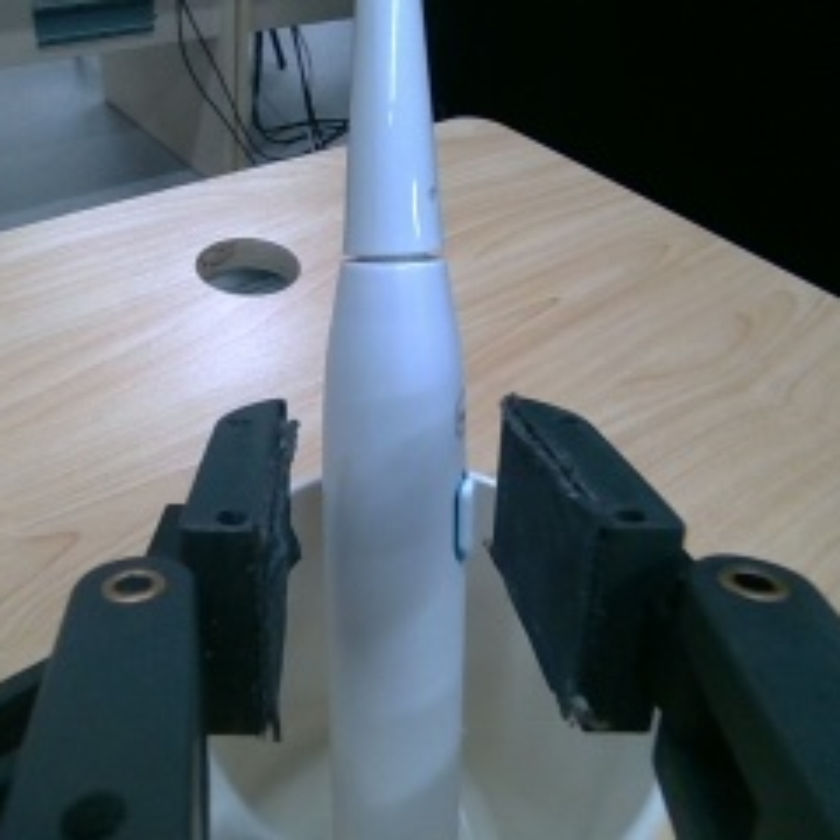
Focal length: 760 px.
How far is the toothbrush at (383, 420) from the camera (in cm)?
9.8
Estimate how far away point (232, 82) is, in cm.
150.6
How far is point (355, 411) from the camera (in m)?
0.10
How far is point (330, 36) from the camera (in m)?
2.06
